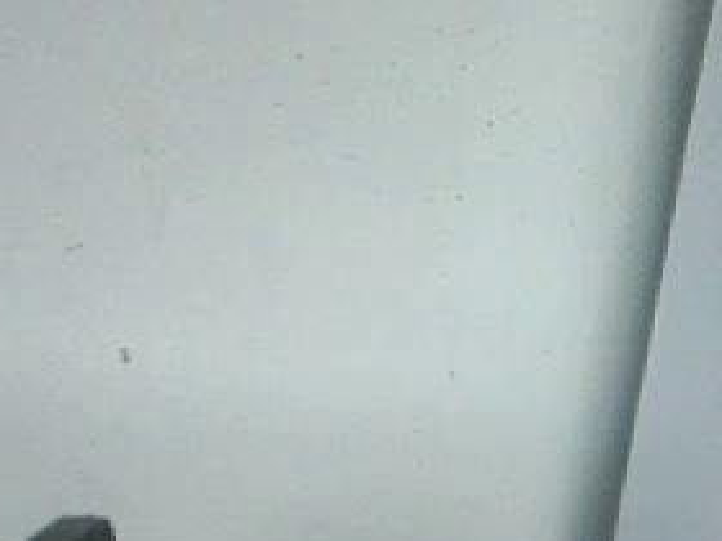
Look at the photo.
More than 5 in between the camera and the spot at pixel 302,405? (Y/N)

Y

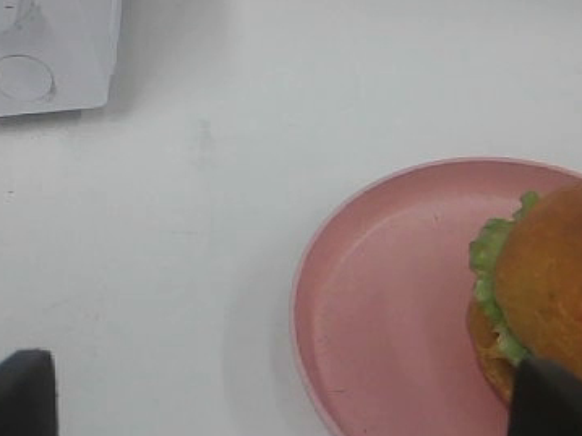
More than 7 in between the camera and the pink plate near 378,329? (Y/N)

Y

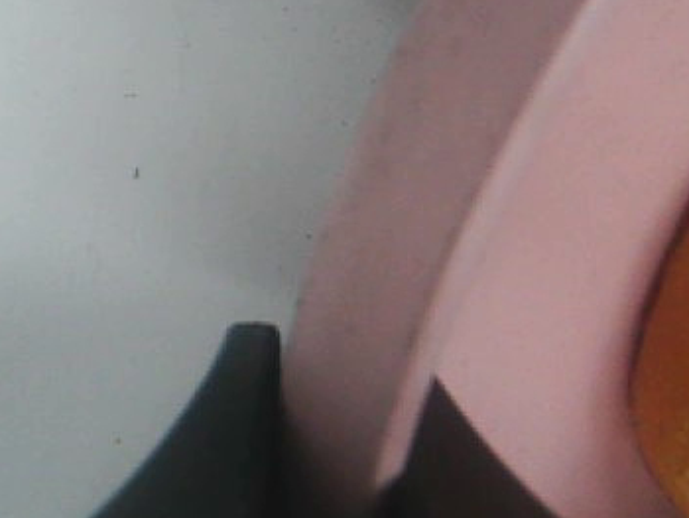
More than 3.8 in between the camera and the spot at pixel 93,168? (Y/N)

Y

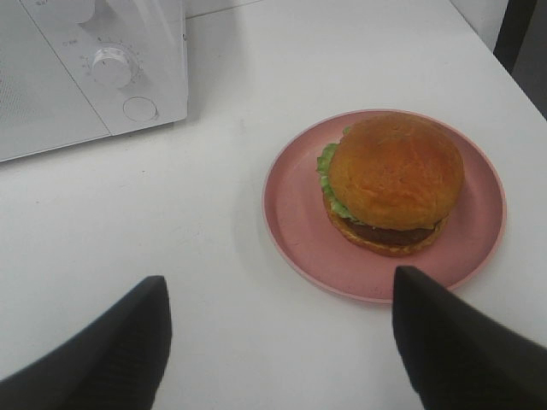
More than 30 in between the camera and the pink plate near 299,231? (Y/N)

N

